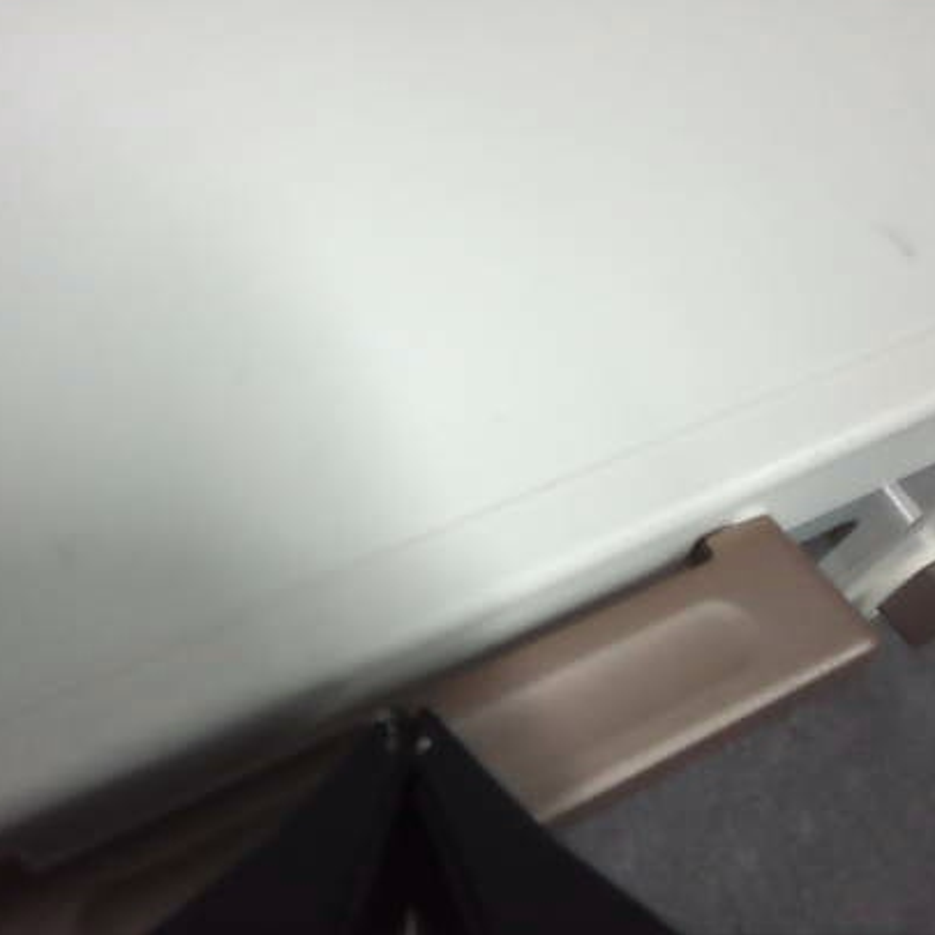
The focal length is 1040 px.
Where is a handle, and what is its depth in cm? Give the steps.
Location: (668, 675)
Opposite edges: (617, 603), (696, 746)
Apparent size = sqrt((696 - 617)^2 + (746 - 603)^2) = 163 px
True size: about 2.3 cm
Depth = focal length * true size / apparent size = 1040 * 2.3 / 163 = 14.7 cm
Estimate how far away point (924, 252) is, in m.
0.18
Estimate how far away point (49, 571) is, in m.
0.14
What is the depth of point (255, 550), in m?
0.14
